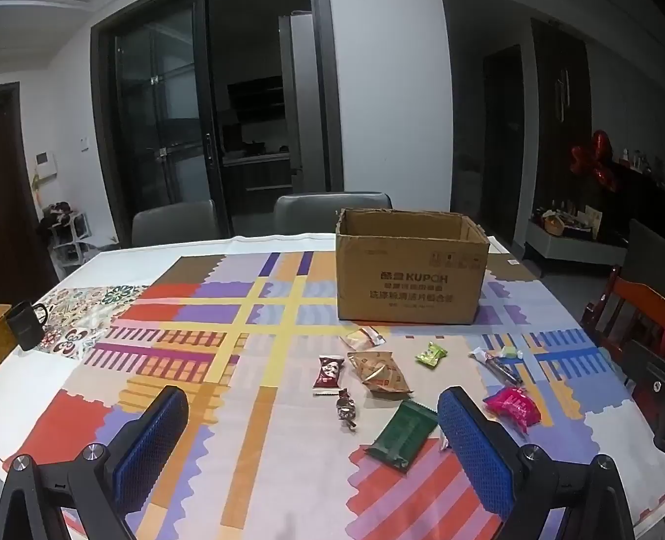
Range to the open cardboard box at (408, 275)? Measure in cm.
44.3
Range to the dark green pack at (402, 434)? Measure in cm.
29.2
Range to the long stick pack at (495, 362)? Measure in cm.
37.0
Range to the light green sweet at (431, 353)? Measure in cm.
40.4
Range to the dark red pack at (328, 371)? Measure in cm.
37.3
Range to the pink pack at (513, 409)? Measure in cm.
28.1
